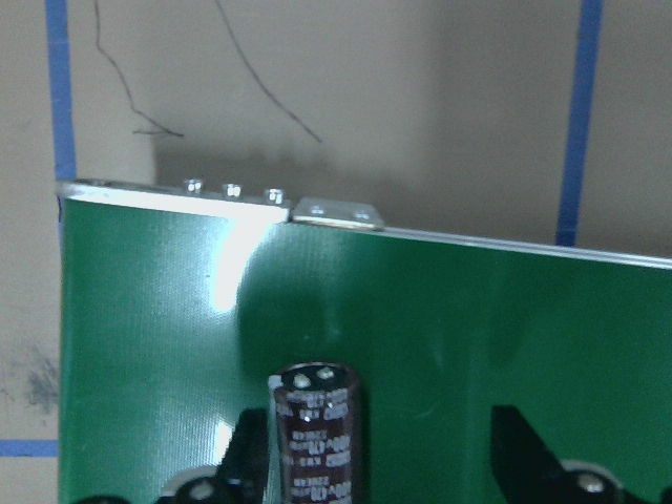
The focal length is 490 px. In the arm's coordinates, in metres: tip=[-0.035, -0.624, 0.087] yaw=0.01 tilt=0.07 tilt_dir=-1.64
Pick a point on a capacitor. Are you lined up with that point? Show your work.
Capacitor: pixel (316, 394)
Where the gripper would land: (372, 398)
Gap right in the picture ~ -0.020 m
Gap up in the picture ~ 0.012 m
Picture right, in the arm's axes = (cos(yaw), sin(yaw)) = (cos(0.01), sin(0.01)) = (1.000, 0.010)
Picture up, in the arm's axes = (-sin(yaw), cos(yaw)) = (-0.010, 1.000)
Move = gap right * picture right + gap up * picture up = -0.020 * (1.000, 0.010) + 0.012 * (-0.010, 1.000) = (-0.020, 0.012) m
Goal = tip + move = (-0.035, -0.624) + (-0.020, 0.012) = (-0.055, -0.612) m
Distance to move = sqrt((-0.020)**2 + 0.012**2) = 0.023 m
Lined up (within 0.02 m)? 0.023 >= 0.02, so no
